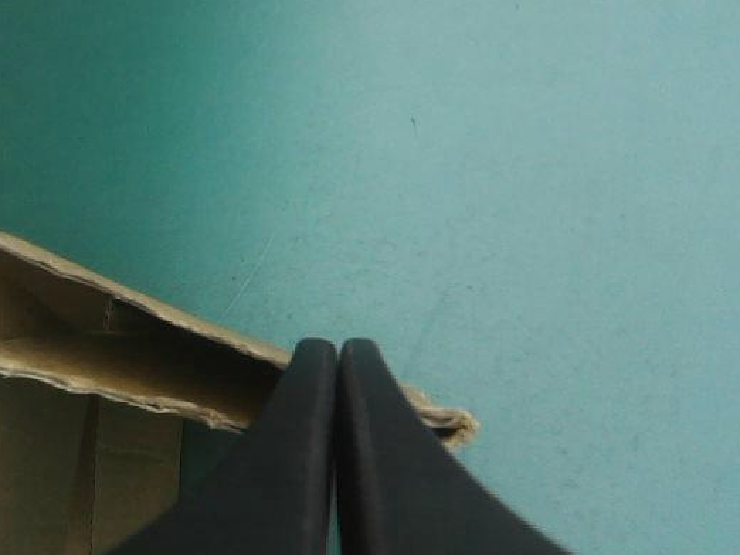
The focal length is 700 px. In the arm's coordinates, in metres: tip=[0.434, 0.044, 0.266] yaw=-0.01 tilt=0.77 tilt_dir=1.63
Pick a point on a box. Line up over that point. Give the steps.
Box: at (20, 368)
Spot straight below the gripper: (353, 457)
Error right in the image ≈ -0.058 m
Error up in the image ≈ 0.003 m
Image right, in the arm's axes = (cos(yaw), sin(yaw)) = (cos(-0.01), sin(-0.01)) = (1.000, -0.010)
Image up, in the arm's axes = (-sin(yaw), cos(yaw)) = (0.010, 1.000)
Move = error right × image right + error up × image up = -0.058 × (1.000, -0.010) + 0.003 × (0.010, 1.000) = (-0.058, 0.004) m
Goal = tip + move = (0.434, 0.044) + (-0.058, 0.004) = (0.376, 0.048) m
Distance to move = √((-0.058)² + 0.004²) = 0.058 m
Lined up before moving (within 0.02 m)? 0.058 ≥ 0.02, so no
